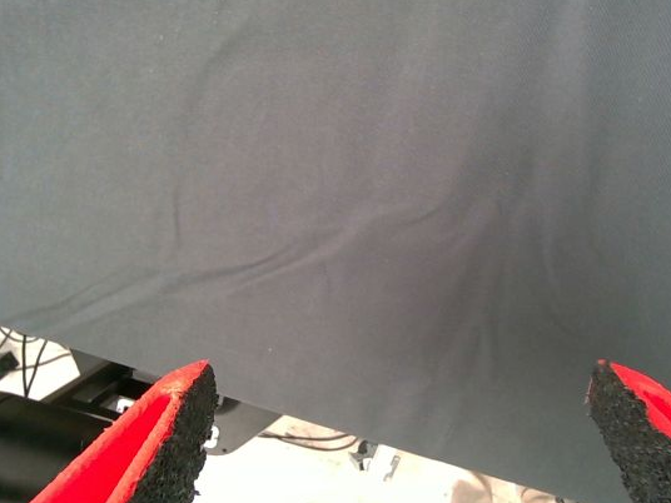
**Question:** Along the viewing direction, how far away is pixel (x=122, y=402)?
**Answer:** Approximately 32.1 inches

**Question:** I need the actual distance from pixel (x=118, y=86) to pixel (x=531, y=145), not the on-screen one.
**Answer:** Approximately 7.3 inches

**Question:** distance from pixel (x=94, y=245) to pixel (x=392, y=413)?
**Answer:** Approximately 7.1 inches

